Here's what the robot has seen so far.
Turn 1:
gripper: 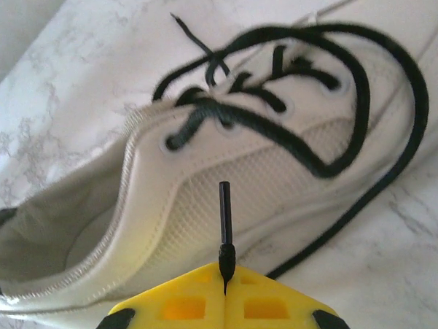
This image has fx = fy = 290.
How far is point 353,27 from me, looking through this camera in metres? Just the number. 0.100
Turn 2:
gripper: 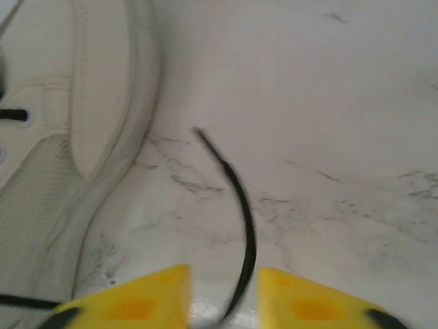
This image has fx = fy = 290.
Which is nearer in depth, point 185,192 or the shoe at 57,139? shoe at 57,139
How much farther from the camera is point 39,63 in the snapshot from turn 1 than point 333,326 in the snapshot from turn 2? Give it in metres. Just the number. 0.398
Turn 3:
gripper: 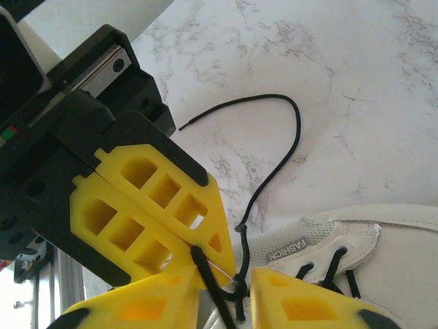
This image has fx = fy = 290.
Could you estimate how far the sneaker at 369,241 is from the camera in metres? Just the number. 0.148
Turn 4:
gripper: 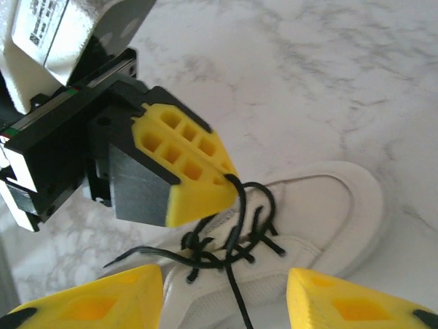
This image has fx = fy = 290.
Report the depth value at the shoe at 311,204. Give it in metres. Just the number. 0.185
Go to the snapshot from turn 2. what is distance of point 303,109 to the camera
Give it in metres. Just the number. 0.131
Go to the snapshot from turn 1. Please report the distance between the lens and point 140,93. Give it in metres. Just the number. 0.262
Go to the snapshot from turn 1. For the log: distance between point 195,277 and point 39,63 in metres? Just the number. 0.504
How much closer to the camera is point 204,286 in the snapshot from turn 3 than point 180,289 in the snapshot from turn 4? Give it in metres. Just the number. 0.067
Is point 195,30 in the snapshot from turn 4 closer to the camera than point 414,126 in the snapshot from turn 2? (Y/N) N
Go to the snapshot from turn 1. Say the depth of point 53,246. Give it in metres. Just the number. 0.140
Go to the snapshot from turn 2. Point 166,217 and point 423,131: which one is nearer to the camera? point 423,131
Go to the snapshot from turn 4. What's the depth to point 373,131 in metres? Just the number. 0.237
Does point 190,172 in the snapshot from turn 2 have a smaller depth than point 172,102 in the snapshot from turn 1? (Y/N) N
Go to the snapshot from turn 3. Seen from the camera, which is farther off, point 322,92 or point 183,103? point 183,103
